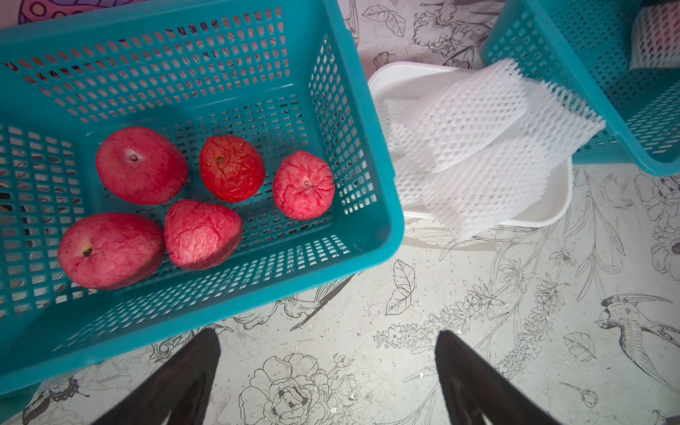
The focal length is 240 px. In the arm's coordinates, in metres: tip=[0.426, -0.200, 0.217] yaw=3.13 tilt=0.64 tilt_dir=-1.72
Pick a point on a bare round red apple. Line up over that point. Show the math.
Bare round red apple: pixel (112, 248)
Going straight down, the gripper lands at: (313, 281)
Offset right in the picture ≈ -0.181 m
Offset up in the picture ≈ 0.038 m
Picture right, in the arm's axes = (cos(yaw), sin(yaw)) = (cos(3.13), sin(3.13)) = (-1.000, 0.012)
Picture up, in the arm's axes = (-sin(yaw), cos(yaw)) = (-0.012, -1.000)
Move = offset right * picture right + offset up * picture up = -0.181 * (-1.000, 0.012) + 0.038 * (-0.012, -1.000) = (0.181, -0.040) m
Target = tip + move = (0.426, -0.200) + (0.181, -0.040) = (0.607, -0.240) m
Length of the move = sqrt(0.181^2 + (-0.040)^2) = 0.185 m
Lined up to begin with (within 0.02 m)? 0.185 >= 0.02, so no
